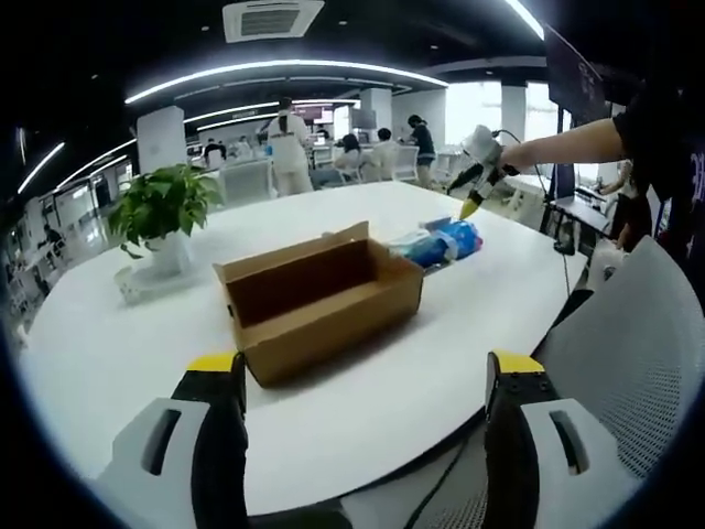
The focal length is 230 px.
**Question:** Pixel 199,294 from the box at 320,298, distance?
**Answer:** ~11.5 inches

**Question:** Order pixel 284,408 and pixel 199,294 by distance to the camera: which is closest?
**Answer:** Pixel 284,408

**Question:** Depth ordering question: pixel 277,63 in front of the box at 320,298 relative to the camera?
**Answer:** Nope

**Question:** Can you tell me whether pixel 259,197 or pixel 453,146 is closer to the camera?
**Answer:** Pixel 259,197

